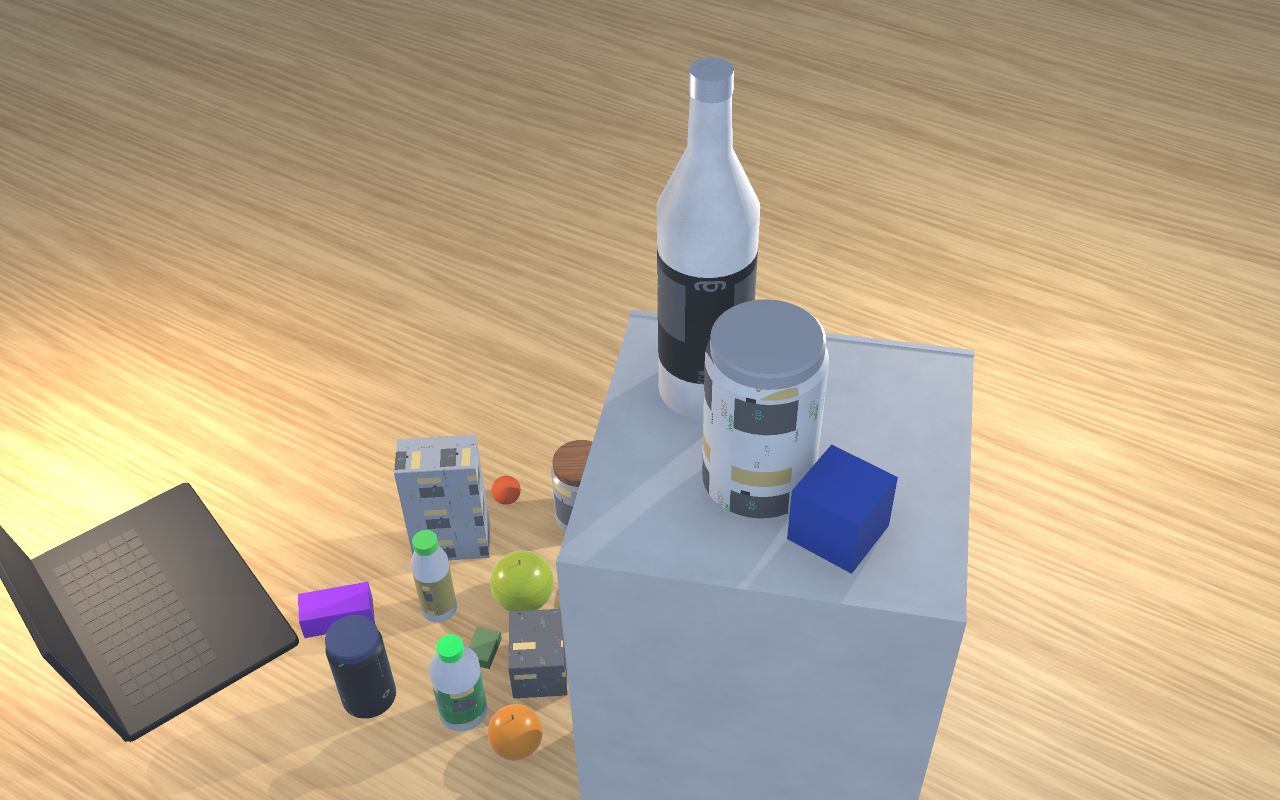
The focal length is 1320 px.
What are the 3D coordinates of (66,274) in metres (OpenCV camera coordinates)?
(-0.948, -0.208, 2.189)

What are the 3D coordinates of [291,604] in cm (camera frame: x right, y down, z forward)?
(-45.1, 26.5, 171.3)

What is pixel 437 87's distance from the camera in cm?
256.6

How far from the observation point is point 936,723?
103.1 centimetres

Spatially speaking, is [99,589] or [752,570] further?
[99,589]

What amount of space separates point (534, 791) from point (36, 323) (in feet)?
3.839

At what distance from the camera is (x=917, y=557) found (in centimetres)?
97.5

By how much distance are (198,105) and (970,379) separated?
190.0cm

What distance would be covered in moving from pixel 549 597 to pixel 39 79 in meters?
1.671

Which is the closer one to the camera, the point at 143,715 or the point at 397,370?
the point at 143,715

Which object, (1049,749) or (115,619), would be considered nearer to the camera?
(1049,749)

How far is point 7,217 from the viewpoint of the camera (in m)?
2.300

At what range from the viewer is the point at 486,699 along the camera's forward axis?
1609 millimetres

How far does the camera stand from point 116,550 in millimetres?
1764

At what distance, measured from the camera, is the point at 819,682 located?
102.3cm

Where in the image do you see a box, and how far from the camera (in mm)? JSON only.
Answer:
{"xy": [333, 607], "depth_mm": 1663}

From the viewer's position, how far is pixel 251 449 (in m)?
1.906

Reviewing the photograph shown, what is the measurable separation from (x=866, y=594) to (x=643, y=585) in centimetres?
16.2
